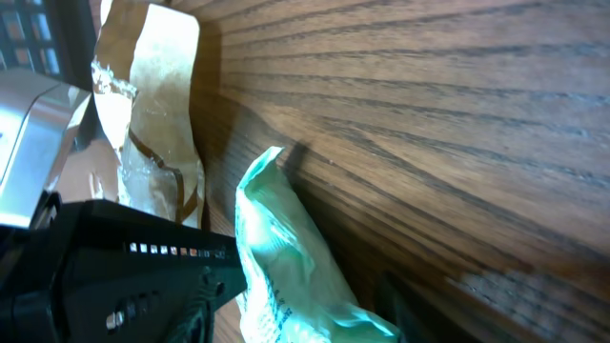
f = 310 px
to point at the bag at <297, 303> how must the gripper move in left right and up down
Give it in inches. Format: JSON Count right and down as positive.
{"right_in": 0.0, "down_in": 0.2}

